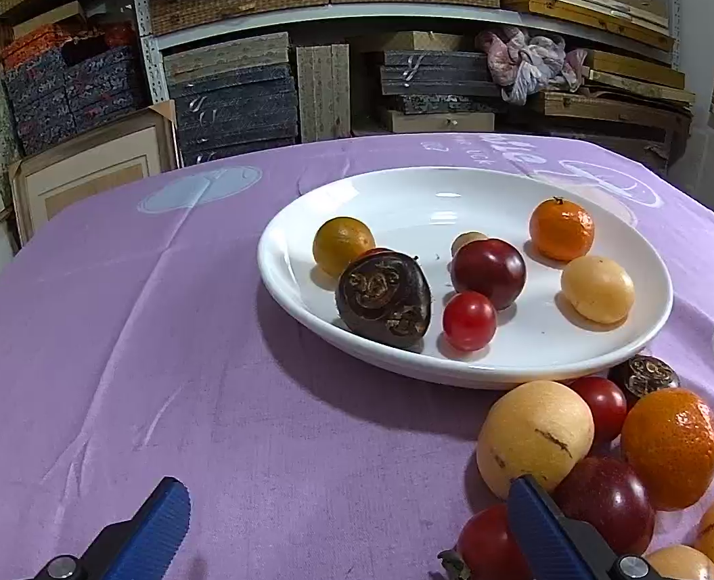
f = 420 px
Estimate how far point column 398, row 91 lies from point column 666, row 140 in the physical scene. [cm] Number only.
110
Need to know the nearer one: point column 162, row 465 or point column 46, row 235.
point column 162, row 465
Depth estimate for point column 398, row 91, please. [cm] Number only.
123
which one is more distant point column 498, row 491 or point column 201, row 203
point column 201, row 203
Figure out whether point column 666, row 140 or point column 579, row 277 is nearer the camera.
point column 579, row 277
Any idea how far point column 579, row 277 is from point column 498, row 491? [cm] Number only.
13
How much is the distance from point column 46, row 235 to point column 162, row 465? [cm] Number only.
50
